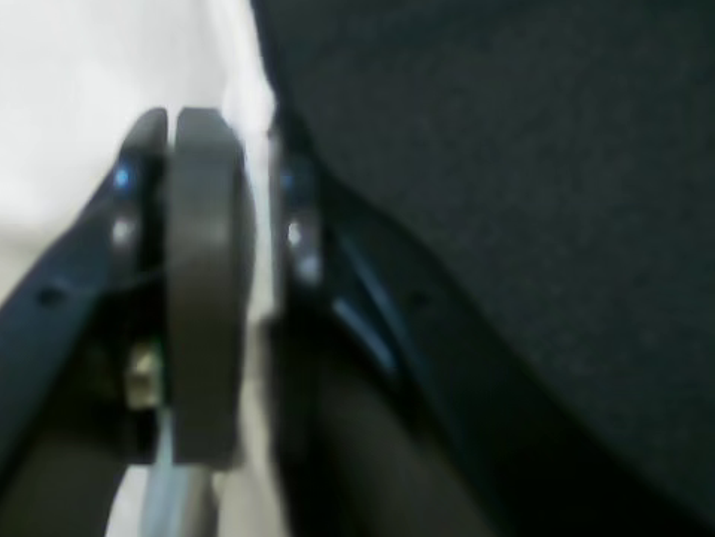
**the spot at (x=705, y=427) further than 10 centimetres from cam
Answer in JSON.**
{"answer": true}

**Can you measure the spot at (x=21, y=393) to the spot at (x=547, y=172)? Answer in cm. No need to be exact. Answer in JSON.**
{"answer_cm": 11}

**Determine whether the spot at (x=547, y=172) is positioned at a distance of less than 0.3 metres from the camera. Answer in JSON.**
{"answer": true}

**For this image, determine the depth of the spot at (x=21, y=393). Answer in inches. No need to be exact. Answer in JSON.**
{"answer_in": 3}

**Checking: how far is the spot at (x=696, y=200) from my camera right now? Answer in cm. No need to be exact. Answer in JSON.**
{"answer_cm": 15}

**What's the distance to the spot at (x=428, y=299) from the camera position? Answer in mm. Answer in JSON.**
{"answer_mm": 86}

